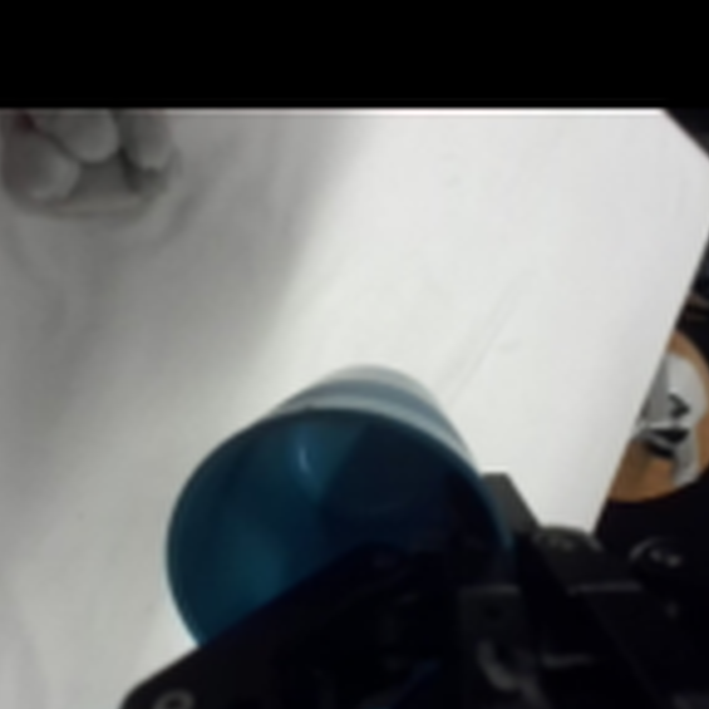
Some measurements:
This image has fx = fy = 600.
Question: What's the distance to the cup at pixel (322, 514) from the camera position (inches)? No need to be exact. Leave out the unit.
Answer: 7

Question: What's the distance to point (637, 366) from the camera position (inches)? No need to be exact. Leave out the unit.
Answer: 24

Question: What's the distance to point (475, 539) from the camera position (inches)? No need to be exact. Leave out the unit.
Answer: 4

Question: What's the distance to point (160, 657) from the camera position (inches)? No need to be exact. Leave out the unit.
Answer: 15

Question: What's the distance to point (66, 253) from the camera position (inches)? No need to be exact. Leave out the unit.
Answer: 13

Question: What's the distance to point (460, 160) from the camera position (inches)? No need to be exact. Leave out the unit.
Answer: 17

